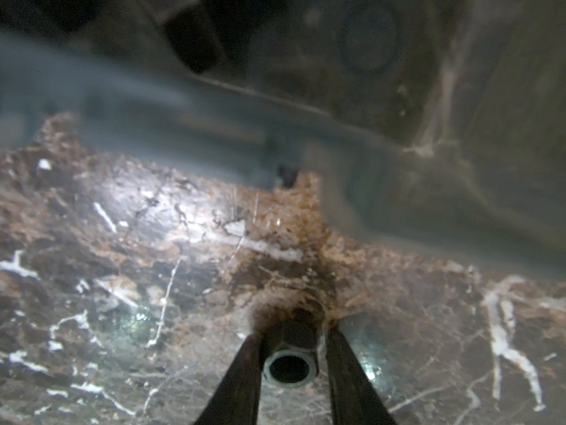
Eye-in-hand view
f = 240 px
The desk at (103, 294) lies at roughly 3.6 in from the camera.
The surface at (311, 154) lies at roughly 2.7 in from the camera.
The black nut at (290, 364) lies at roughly 3.6 in from the camera.
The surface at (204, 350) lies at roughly 4.0 in from the camera.
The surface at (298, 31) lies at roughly 2.3 in from the camera.
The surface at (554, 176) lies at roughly 2.7 in from the camera.
